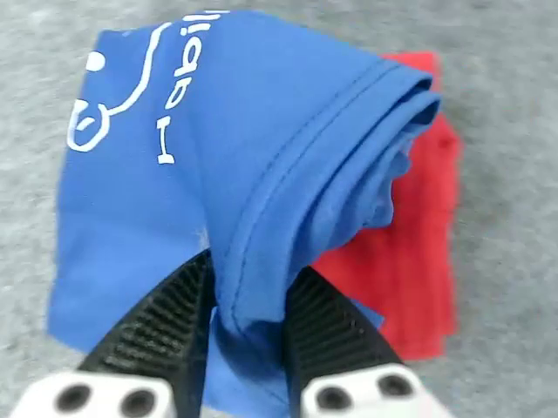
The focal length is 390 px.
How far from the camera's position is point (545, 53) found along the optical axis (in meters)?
0.230

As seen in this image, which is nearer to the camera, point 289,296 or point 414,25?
point 289,296

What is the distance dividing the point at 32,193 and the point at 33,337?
100 millimetres

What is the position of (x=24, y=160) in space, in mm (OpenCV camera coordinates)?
(-163, -29, 260)

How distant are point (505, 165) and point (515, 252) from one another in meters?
0.054

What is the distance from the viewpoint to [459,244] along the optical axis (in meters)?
0.246

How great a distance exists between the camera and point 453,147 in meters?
0.229

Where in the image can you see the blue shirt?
(175,174)

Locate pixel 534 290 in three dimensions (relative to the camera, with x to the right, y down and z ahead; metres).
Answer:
(0.159, 0.053, 0.243)

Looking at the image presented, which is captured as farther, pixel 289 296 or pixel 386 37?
pixel 386 37

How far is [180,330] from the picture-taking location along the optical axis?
95mm

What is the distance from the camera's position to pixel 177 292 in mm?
109

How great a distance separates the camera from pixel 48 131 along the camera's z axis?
256 mm

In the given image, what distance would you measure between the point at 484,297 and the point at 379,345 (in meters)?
0.191

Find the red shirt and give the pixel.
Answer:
[410,262]

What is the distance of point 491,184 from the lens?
240 millimetres

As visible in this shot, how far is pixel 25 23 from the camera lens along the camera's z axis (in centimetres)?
25.2

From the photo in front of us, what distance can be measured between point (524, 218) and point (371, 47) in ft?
0.451

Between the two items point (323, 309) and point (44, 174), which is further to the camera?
point (44, 174)
